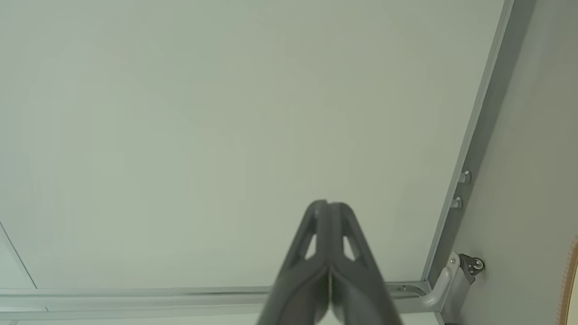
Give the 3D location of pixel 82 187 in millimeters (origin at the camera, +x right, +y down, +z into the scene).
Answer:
(-497, 61, 915)

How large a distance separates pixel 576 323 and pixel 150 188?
873mm

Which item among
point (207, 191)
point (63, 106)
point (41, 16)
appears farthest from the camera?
point (207, 191)

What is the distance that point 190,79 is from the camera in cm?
78.9

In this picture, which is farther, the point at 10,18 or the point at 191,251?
the point at 191,251

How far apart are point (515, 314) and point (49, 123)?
110.5 cm

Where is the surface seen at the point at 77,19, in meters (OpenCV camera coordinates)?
(-0.399, -0.270, 0.730)

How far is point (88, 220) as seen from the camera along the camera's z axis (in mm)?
966

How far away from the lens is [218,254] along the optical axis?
1.033 meters

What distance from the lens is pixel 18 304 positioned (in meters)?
1.020

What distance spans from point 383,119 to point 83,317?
92.1cm

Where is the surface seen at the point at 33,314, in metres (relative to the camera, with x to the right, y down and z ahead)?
(-0.683, 0.406, 0.993)

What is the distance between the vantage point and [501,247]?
81.5 centimetres

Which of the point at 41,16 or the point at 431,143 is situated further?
the point at 431,143

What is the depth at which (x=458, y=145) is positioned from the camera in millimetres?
863

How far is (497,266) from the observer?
82.6 centimetres

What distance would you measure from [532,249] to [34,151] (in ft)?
3.632

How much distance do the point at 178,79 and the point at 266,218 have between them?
0.404 metres

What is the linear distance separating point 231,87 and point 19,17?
0.411 m

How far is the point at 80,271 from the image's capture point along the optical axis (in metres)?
1.059

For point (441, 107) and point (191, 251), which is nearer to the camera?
point (441, 107)

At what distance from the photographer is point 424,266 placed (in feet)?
3.517

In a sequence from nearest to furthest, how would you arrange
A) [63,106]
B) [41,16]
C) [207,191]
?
[41,16] < [63,106] < [207,191]
